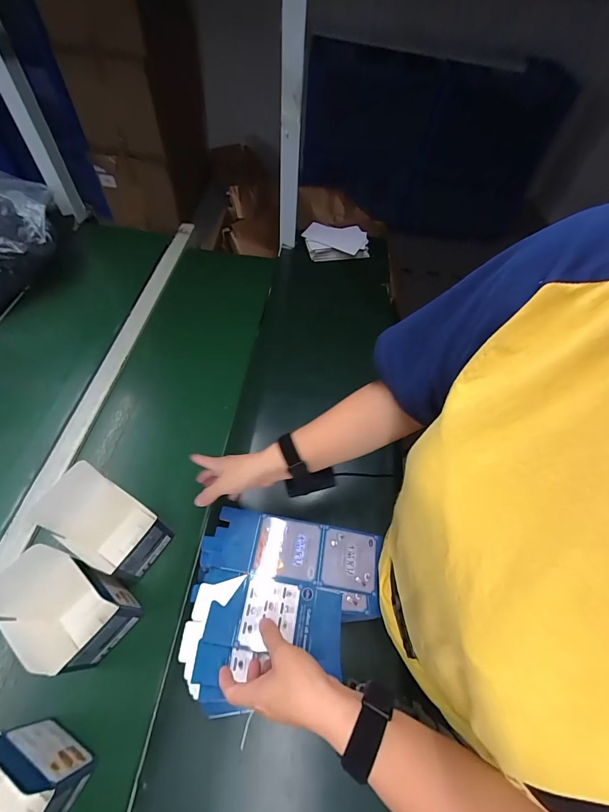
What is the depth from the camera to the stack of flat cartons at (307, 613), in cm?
45.3
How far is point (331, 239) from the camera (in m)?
0.950
